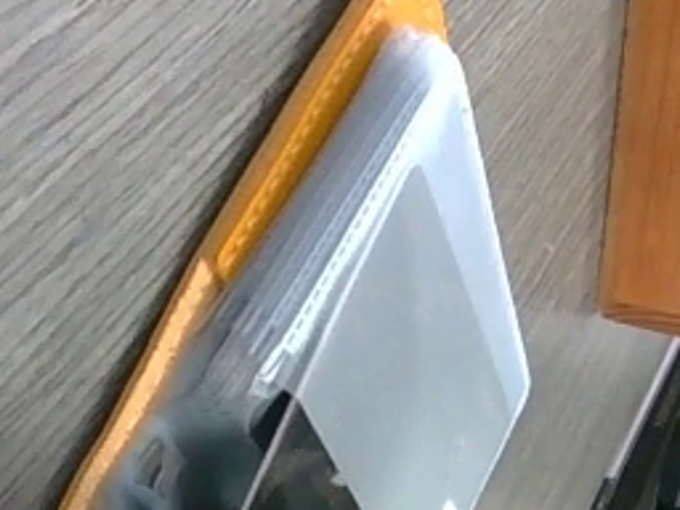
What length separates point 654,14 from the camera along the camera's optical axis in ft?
0.943

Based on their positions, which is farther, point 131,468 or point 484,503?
point 484,503

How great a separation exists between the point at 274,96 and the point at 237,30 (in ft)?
0.044

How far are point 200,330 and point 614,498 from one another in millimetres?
297

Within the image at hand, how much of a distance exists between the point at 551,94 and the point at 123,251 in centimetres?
14.6

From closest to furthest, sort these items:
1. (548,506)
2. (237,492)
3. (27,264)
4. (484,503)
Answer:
(27,264)
(237,492)
(484,503)
(548,506)

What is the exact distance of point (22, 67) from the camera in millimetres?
108

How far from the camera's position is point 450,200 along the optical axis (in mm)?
183

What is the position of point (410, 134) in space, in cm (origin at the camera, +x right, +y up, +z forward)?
(0.9, 1.6, 16.0)

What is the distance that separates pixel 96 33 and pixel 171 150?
0.061 feet

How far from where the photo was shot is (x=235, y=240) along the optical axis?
0.143 m

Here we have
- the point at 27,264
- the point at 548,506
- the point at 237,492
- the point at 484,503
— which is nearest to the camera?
the point at 27,264

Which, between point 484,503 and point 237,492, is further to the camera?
point 484,503

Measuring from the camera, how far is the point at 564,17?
0.248 m

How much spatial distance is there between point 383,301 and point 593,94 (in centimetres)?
13.1

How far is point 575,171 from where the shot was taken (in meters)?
0.281

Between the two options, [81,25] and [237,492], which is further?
[237,492]

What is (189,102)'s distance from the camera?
133 millimetres

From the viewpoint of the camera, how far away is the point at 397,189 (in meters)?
0.162

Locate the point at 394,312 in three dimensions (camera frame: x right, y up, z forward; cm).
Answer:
(0.8, -0.9, 17.4)

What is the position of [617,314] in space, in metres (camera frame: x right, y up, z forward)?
(0.077, -0.017, 0.323)

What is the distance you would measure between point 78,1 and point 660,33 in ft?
0.671

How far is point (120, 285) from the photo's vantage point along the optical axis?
0.128 metres
